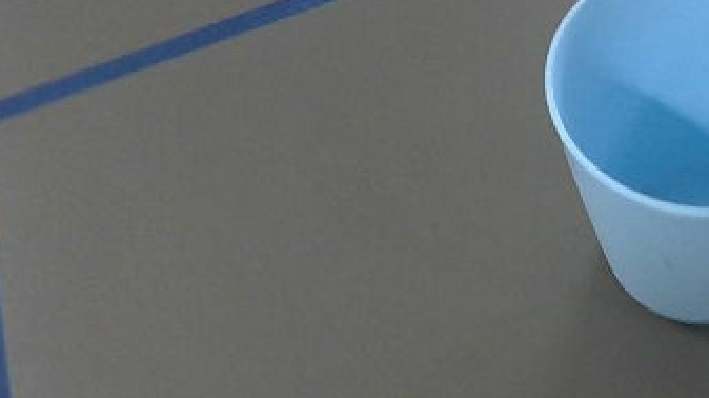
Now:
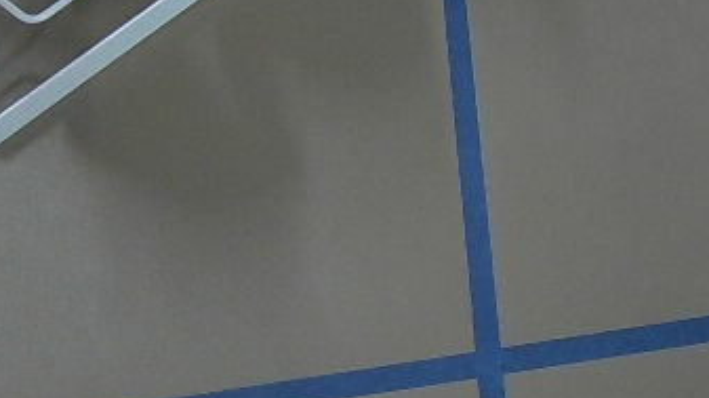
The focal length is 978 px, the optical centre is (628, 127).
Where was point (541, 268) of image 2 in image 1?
[30, 64]
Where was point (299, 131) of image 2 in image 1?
out of view
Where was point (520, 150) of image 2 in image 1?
out of view
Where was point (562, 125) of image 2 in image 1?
out of view
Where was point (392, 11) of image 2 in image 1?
out of view
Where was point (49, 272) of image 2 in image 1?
out of view
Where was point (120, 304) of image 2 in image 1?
out of view
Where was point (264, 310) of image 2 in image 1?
out of view
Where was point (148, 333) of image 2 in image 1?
out of view
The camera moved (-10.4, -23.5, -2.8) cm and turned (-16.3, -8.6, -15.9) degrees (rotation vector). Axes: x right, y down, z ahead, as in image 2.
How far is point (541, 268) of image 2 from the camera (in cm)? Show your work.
In image 1: (30, 64)
Lens distortion: small
Corrected for the turn = (30, 64) rotated by (16.3, 8.6, 15.9) degrees = (254, -357)
Disparity in y = -357 - 268 = -625 px
Pixels from centre = -357 - 127 = -484 px
Depth = (focal length * move down - pixels from centre * move ahead) / disparity = (978 * (-23.5) - (-484) * (-2.8)) / (-625) = (-22983 - 1355.2) / (-625) = -24338.2 / (-625) = 38.9 cm
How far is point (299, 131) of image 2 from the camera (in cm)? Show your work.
In image 1: out of view, so can't triangulate
Estimated depth: about 41.2 cm
